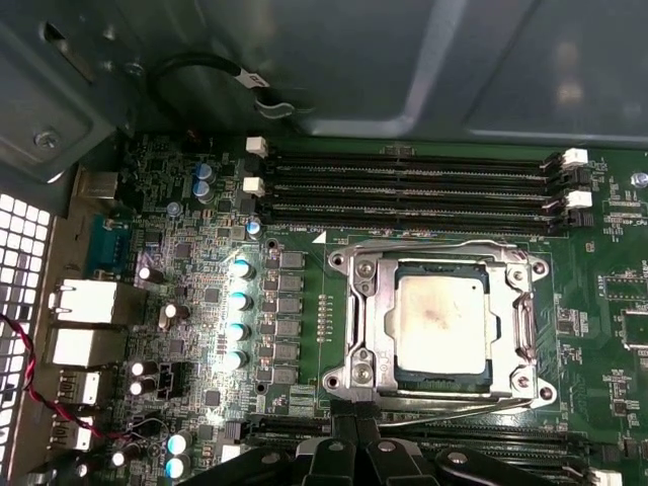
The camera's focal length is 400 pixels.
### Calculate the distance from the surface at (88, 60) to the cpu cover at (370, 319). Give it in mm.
146 mm

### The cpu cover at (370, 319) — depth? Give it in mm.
179 mm

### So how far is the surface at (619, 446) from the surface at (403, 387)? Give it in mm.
95 mm

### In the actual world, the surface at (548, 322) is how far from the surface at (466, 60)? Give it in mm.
121 mm

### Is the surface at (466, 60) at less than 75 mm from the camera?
no

